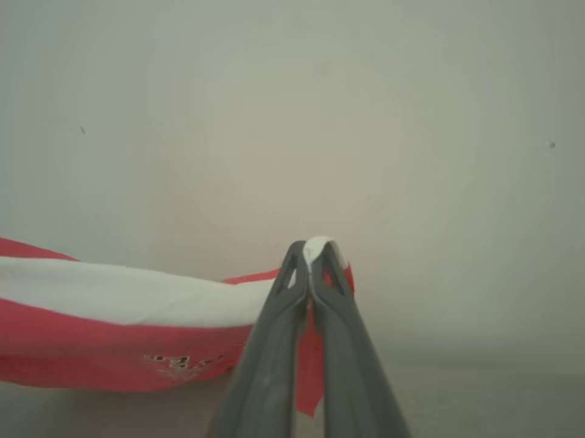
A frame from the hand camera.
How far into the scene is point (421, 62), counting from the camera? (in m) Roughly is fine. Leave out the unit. 0.30
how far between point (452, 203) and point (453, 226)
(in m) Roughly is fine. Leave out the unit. 0.03
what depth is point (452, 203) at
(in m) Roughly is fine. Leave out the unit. 0.34
